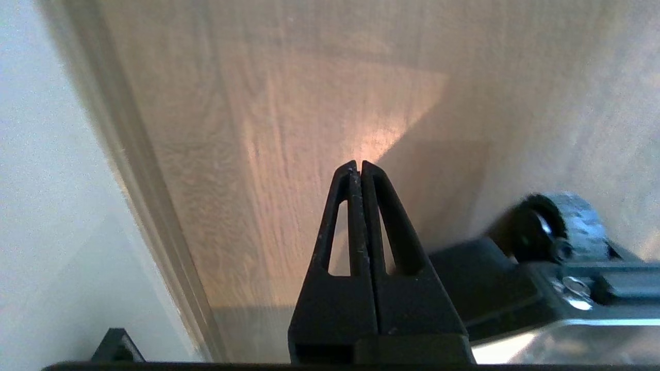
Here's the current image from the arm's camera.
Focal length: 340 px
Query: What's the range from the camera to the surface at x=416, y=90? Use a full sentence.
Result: The estimated depth of the surface at x=416, y=90 from the camera is 44.1 cm.
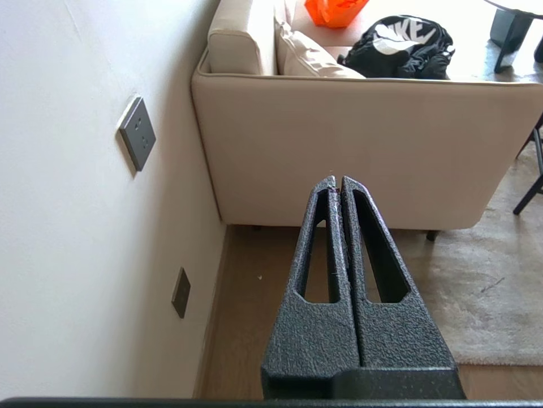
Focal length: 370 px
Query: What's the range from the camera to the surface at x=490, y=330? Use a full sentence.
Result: The estimated depth of the surface at x=490, y=330 from the camera is 107.9 cm.
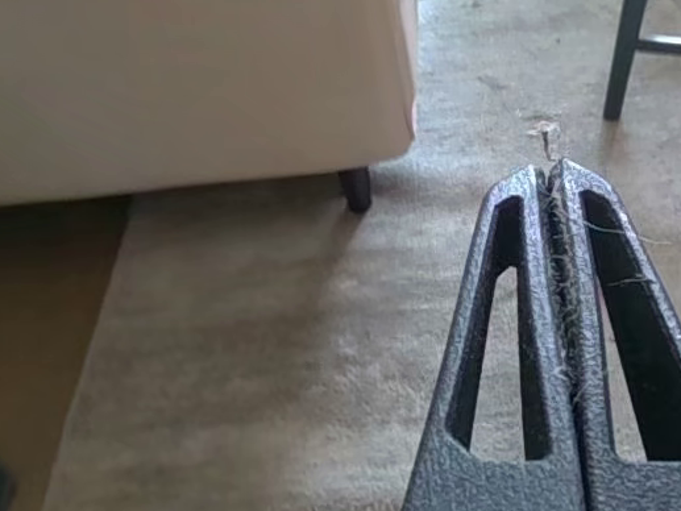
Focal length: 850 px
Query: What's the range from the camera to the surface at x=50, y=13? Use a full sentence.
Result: The estimated depth of the surface at x=50, y=13 from the camera is 90.6 cm.
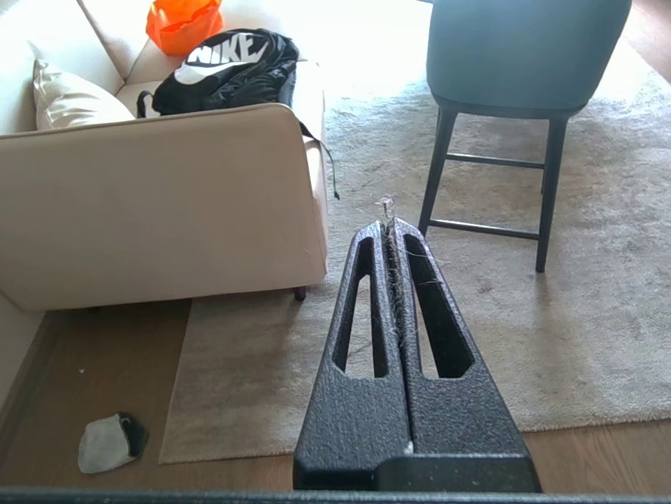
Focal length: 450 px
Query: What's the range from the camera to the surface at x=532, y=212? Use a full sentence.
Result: The estimated depth of the surface at x=532, y=212 from the camera is 148.5 cm.
